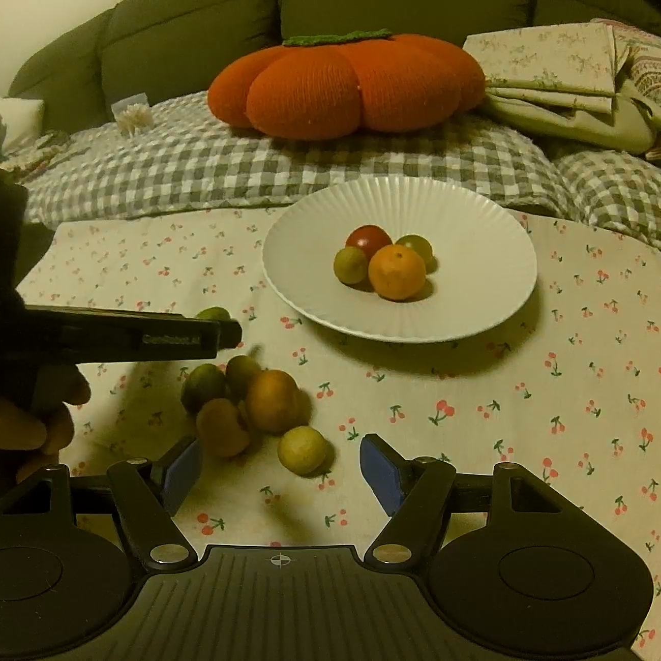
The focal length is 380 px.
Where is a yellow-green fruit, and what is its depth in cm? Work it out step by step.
Location: (303, 450)
Endpoints: (284, 467), (319, 432)
Size in the image = √((319 - 284)² + (467 - 432)²) = 49 px
True size ≈ 2.7 cm
Distance from the camera = focal length · true size / size in the image = 380 · 2.7 / 49 = 20.9 cm
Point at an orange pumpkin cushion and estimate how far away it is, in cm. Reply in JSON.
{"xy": [348, 84], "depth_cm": 31.1}
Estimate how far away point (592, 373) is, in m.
0.200
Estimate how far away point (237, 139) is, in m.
0.423
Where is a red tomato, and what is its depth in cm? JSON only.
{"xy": [368, 240], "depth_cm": 28.3}
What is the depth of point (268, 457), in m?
0.220
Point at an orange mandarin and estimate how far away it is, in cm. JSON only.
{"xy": [397, 272], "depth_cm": 25.3}
